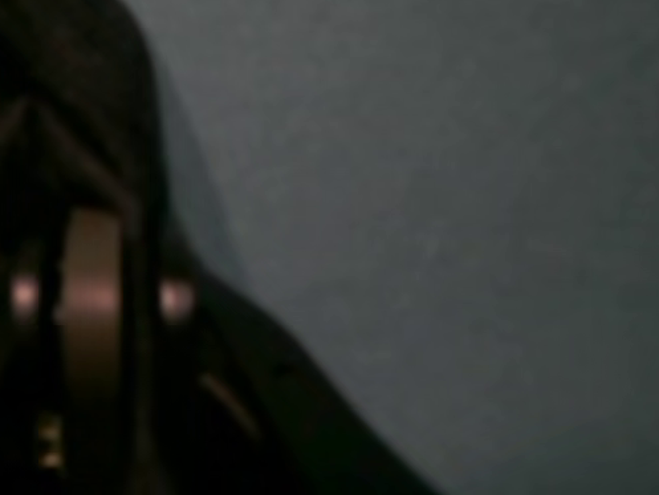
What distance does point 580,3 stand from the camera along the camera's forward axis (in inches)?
4.39

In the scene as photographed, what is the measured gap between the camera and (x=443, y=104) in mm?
115

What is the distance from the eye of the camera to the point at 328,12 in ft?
0.387

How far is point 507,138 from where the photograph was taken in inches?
4.47

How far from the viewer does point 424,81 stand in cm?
11.5

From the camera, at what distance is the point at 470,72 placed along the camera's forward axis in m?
0.114

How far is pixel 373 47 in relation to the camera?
0.117 m
